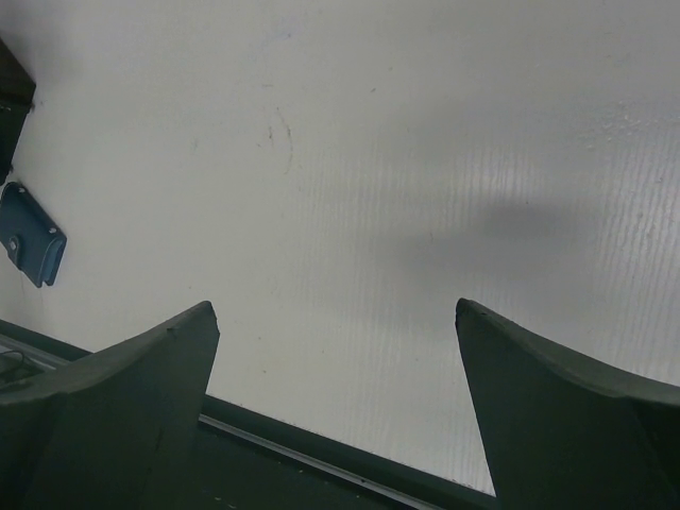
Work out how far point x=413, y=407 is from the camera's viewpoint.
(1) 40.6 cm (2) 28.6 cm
2
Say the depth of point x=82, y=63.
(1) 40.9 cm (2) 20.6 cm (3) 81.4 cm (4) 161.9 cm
1
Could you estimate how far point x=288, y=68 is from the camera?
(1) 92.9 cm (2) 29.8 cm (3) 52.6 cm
2
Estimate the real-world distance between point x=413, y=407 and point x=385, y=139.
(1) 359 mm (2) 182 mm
2
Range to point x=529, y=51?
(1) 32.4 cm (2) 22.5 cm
2
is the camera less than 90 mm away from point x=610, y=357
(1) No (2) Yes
1
